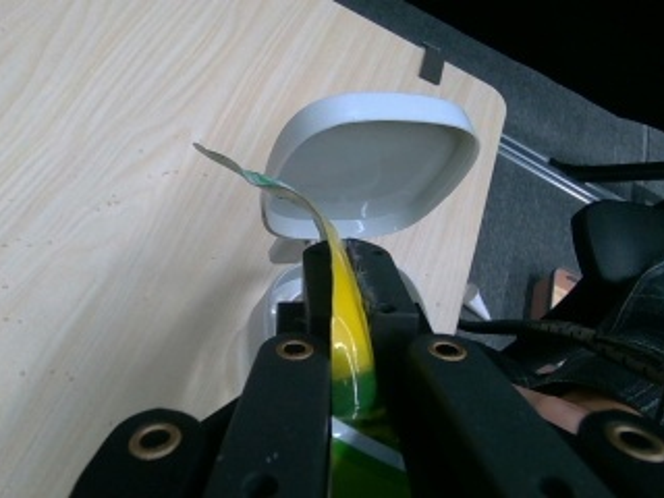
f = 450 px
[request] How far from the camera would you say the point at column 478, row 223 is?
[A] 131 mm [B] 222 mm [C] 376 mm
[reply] C
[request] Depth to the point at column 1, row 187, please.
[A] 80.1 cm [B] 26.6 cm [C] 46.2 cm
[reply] B
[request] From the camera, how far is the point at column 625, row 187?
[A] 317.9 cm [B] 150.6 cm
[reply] B
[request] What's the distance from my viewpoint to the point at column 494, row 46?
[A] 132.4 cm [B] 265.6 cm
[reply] A
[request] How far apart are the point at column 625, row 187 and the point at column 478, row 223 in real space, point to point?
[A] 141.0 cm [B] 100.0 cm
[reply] A
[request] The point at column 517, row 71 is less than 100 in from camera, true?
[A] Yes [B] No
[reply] A
